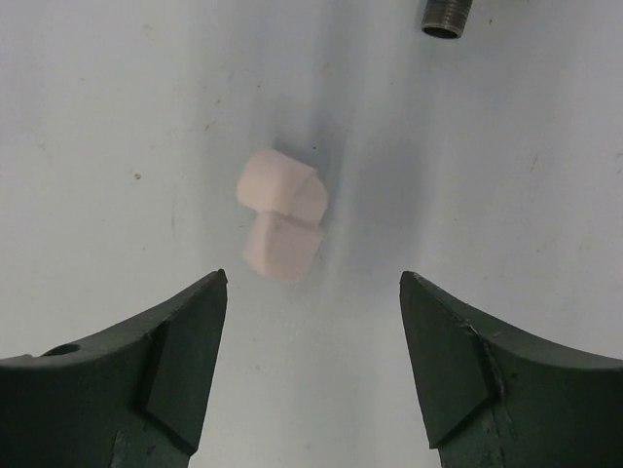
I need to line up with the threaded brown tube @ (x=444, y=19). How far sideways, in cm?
Close to 6.0 cm right.
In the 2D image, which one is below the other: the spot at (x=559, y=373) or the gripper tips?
The spot at (x=559, y=373) appears below the gripper tips in the 2D image.
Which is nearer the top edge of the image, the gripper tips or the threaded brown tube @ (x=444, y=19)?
The threaded brown tube @ (x=444, y=19) is closer to the top edge than the gripper tips.
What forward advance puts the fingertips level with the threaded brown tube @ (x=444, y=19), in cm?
The threaded brown tube @ (x=444, y=19): 10.5 cm.
